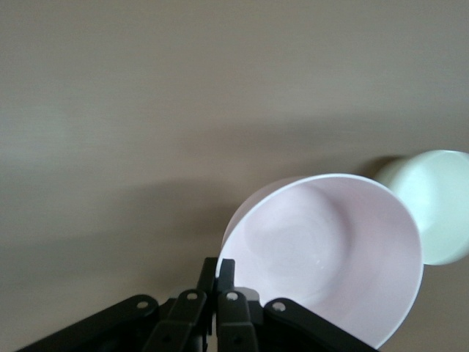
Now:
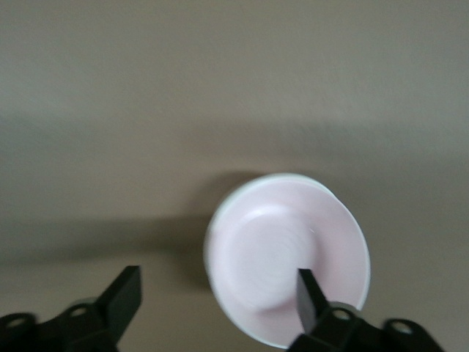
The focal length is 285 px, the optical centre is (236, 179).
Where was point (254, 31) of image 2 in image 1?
[377, 39]
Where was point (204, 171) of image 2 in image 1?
[350, 153]
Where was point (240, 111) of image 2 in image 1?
[372, 102]
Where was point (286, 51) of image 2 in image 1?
[402, 50]
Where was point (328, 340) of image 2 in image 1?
on the gripper
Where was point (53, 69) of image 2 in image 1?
[241, 90]
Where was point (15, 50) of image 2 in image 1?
[216, 81]
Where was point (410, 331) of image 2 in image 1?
on the gripper
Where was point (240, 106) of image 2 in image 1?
[372, 99]
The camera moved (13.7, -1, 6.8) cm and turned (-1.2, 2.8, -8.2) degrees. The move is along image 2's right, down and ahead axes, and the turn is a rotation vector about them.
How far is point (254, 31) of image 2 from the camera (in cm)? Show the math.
Same point in image 1: (377, 39)
Lens distortion: small
With the camera's turn undone = (377, 39) rotated by (1.2, -2.8, 8.2) degrees = (380, 55)
Parallax in x = 380 - 254 = 126 px
Pixels from centre = 380 - 236 = 144 px
Depth = (focal length · move right - pixels from centre · move ahead) / parallax = (285 · 13.7 - 144 · 6.8) / 126 = (3904.5 - 979.2) / 126 = 2925.3 / 126 = 23.2 cm
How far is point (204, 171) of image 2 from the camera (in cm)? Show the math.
Same point in image 1: (350, 153)
Lens distortion: small
With the camera's turn undone = (350, 153) rotated by (1.2, -2.8, 8.2) degrees = (337, 163)
Parallax in x = 337 - 204 = 133 px
Pixels from centre = 337 - 236 = 101 px
Depth = (focal length · move right - pixels from centre · move ahead) / parallax = (285 · 13.7 - 101 · 6.8) / 133 = (3904.5 - 686.8) / 133 = 3217.7 / 133 = 24.2 cm
